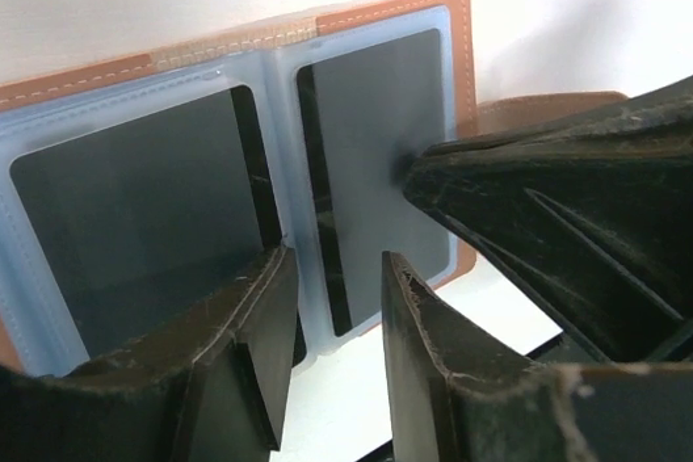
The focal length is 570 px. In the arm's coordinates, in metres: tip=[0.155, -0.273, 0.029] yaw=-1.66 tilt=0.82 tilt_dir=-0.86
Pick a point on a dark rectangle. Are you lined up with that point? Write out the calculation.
Dark rectangle: at (372, 91)
Spot straight below the gripper: (301, 238)
Error right in the picture: about 0.027 m
Error up in the picture: about 0.040 m
Picture right, in the arm's axes = (cos(yaw), sin(yaw)) = (cos(-1.66), sin(-1.66)) = (-0.089, -0.996)
Picture up, in the arm's axes = (-sin(yaw), cos(yaw)) = (0.996, -0.089)
Move = error right * picture right + error up * picture up = 0.027 * (-0.089, -0.996) + 0.040 * (0.996, -0.089) = (0.037, -0.030) m
Goal = tip + move = (0.155, -0.273) + (0.037, -0.030) = (0.192, -0.303) m
Distance to move = sqrt(0.037^2 + (-0.030)^2) = 0.048 m
Lined up (within 0.02 m)? 0.048 >= 0.02, so no
